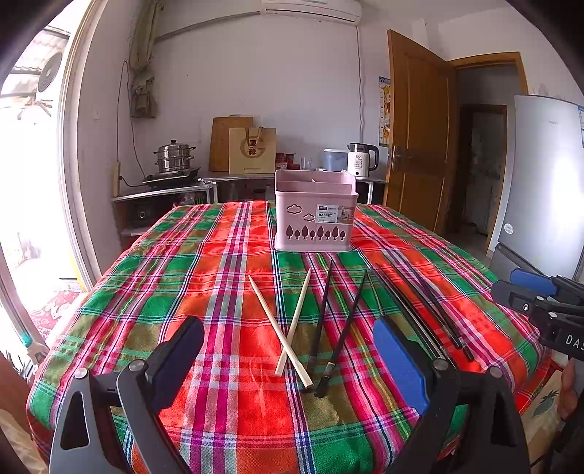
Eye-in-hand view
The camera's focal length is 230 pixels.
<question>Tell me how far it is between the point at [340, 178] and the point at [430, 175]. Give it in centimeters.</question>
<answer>about 153.1 centimeters</answer>
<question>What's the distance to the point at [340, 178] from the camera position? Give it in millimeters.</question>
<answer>about 446 millimeters</answer>
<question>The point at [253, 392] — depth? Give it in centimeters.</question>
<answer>about 16.5 centimeters</answer>
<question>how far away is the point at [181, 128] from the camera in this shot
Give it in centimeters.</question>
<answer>about 142.1 centimeters</answer>
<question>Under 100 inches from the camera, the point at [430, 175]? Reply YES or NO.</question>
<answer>YES</answer>
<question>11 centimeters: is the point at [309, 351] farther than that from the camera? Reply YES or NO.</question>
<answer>YES</answer>
